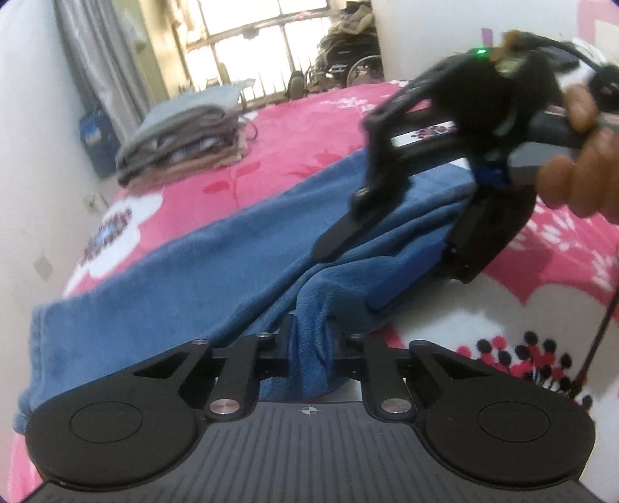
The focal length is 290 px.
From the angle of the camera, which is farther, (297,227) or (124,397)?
(297,227)

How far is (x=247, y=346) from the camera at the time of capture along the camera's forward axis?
0.10 meters

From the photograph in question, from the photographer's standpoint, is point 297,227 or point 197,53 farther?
point 197,53

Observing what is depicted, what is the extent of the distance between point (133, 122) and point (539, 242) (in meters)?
1.71

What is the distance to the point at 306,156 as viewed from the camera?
1.371 ft

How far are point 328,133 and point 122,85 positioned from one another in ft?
4.63

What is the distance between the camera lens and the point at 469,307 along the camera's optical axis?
6.95 inches

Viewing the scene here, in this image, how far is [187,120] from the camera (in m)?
0.42

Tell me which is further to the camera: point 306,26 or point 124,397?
point 306,26

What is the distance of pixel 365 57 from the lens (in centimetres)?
177.4

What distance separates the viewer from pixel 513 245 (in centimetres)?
20.3

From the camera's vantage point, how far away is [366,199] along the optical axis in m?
0.13

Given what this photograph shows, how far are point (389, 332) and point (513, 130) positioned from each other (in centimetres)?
14.1

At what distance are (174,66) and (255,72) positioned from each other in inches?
49.37

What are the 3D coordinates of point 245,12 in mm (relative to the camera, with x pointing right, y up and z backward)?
(-745, 2752, -2361)

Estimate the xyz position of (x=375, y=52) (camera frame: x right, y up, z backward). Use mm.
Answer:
(477, 1503, -1727)

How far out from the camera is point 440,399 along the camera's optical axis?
60 millimetres
